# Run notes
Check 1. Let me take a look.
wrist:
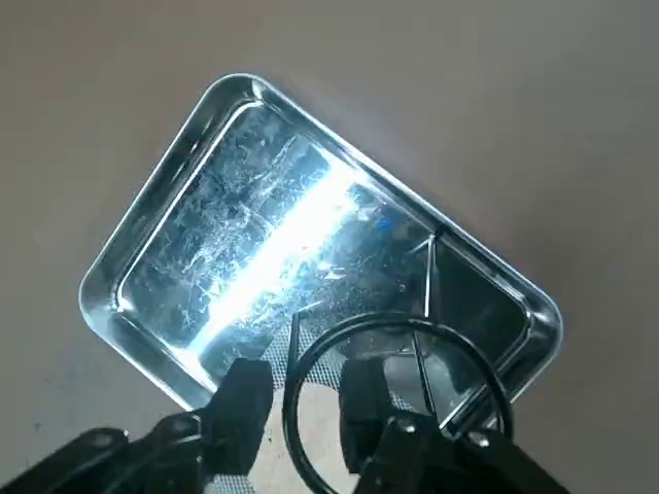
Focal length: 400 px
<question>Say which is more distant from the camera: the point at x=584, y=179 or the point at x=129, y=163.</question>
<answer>The point at x=129, y=163.</answer>
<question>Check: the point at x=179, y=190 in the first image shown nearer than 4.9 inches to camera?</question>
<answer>Nope.</answer>
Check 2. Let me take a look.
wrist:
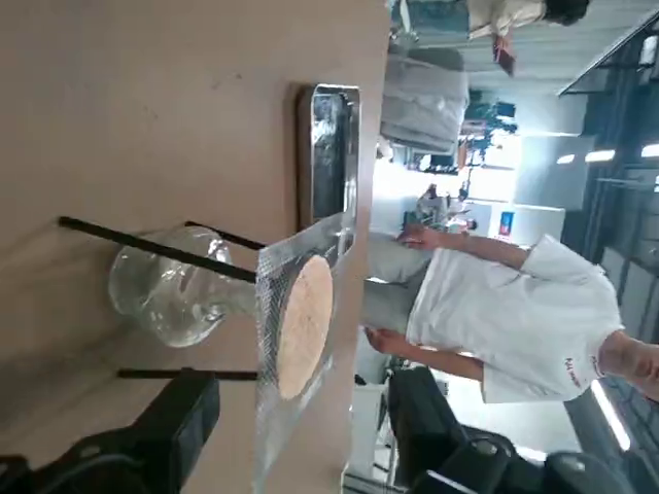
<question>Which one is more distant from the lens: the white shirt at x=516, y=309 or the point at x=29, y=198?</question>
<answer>The white shirt at x=516, y=309.</answer>
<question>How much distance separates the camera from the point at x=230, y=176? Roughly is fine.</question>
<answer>About 14 inches.</answer>
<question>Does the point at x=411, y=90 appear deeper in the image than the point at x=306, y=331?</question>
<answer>Yep.</answer>
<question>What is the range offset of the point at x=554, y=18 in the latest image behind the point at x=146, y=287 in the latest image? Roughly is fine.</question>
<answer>About 98 inches.</answer>
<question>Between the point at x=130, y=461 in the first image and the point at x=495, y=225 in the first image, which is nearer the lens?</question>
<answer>The point at x=130, y=461 in the first image.</answer>
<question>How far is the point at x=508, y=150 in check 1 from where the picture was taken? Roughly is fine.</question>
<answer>About 10 inches.</answer>
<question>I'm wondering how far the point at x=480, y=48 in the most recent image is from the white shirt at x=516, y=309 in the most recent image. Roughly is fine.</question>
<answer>About 154 inches.</answer>
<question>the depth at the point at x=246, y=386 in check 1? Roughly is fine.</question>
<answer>About 5 inches.</answer>
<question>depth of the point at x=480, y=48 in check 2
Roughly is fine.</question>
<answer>About 165 inches.</answer>
